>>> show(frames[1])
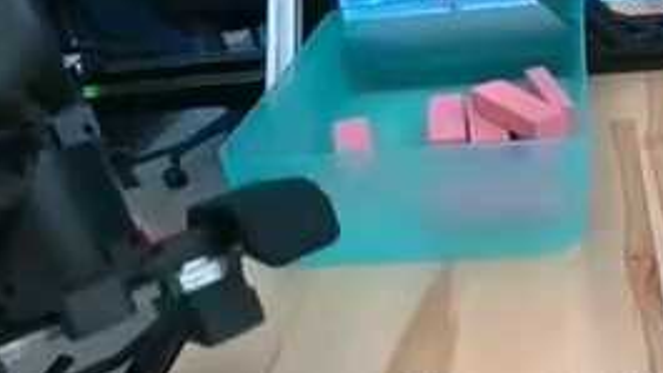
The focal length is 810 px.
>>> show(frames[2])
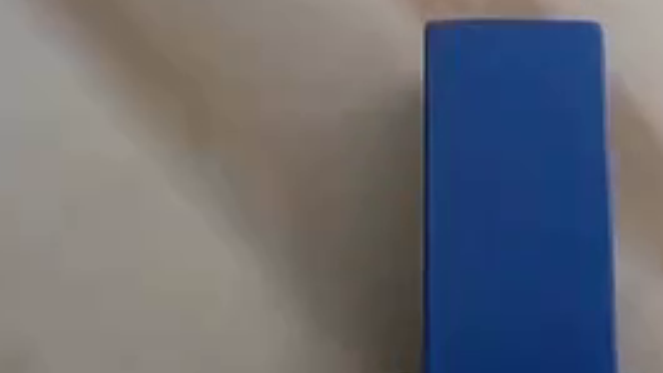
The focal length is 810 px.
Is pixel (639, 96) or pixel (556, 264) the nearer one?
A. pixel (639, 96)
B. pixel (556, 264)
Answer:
B. pixel (556, 264)
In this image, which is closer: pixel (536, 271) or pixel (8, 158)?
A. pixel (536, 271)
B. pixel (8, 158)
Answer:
A. pixel (536, 271)
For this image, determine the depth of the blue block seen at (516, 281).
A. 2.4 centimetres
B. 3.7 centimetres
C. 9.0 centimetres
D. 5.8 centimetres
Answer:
C. 9.0 centimetres
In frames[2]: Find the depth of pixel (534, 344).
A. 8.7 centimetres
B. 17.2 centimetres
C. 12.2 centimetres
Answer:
A. 8.7 centimetres
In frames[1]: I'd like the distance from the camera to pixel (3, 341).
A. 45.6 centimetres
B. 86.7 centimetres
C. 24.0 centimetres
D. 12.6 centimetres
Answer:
C. 24.0 centimetres
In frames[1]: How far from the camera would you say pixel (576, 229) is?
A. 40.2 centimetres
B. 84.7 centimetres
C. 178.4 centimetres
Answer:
A. 40.2 centimetres
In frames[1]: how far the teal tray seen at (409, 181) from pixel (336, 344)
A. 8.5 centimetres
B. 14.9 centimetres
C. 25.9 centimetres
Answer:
A. 8.5 centimetres
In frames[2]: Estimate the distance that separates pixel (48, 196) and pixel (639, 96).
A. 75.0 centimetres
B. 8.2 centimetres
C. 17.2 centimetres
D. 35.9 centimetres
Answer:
B. 8.2 centimetres
